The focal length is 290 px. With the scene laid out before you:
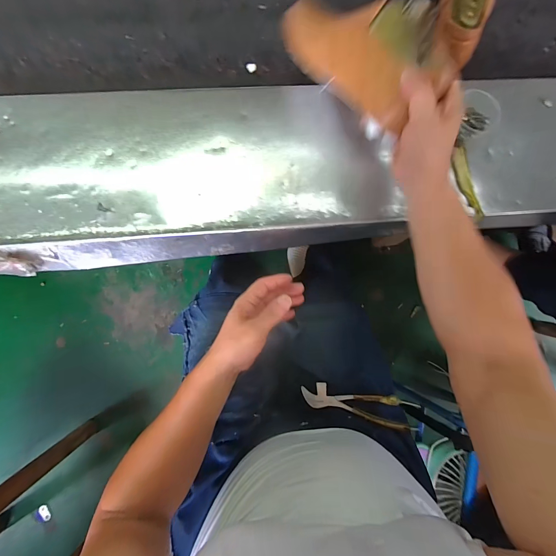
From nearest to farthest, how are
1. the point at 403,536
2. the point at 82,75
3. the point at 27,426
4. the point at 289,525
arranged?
the point at 403,536
the point at 289,525
the point at 82,75
the point at 27,426

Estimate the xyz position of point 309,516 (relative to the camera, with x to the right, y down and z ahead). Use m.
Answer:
(0.034, 0.257, 0.316)

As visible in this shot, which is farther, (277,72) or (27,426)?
(27,426)

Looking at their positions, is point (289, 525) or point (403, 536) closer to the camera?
point (403, 536)

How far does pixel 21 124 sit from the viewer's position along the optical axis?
415mm

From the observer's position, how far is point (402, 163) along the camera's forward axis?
32.9 centimetres

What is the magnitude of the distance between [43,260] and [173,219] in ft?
0.612

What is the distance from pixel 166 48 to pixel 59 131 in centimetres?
22.6

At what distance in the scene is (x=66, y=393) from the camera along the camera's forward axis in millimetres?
1062

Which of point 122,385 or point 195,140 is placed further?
point 122,385

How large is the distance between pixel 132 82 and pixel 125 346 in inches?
33.95

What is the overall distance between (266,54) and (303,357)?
0.532 metres

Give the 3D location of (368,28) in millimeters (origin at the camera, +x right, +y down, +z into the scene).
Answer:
(103, -282, 320)

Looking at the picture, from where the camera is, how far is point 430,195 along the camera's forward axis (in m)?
0.325

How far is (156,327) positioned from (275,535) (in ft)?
2.884

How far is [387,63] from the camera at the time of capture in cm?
30.6

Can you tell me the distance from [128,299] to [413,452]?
3.259ft

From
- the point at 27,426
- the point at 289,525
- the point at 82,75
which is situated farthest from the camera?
the point at 27,426

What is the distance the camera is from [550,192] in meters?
0.433

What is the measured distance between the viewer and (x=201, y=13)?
0.493 meters

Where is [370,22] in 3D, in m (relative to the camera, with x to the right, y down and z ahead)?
(0.104, -0.286, 0.317)

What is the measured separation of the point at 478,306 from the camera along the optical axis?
312mm

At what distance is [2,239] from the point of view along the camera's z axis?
0.399 meters
